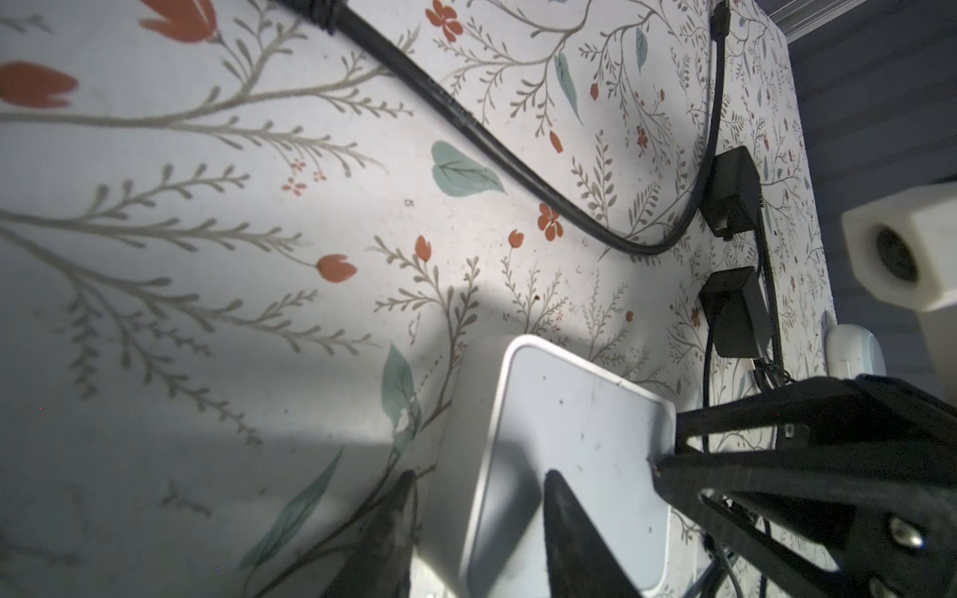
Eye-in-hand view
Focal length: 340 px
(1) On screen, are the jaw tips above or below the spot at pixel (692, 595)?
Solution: Above.
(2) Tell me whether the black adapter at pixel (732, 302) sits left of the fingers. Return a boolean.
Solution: False
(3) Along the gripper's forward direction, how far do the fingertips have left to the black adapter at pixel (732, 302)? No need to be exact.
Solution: 0.13 metres.
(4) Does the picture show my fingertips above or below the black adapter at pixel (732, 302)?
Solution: Below.
